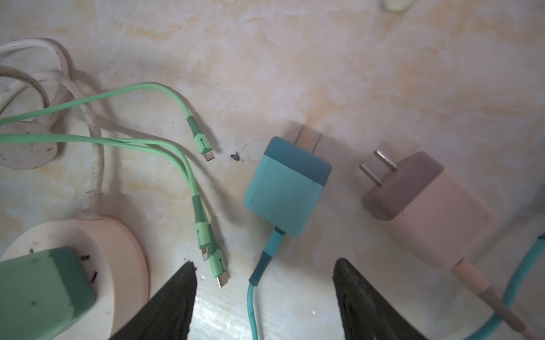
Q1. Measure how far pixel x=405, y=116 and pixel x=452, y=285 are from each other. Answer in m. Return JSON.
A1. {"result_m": 0.104}

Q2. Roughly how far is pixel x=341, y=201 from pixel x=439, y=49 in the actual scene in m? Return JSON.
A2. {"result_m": 0.127}

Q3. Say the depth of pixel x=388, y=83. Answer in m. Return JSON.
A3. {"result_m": 0.140}

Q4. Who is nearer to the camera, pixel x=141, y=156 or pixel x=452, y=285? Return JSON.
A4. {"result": "pixel x=452, y=285"}

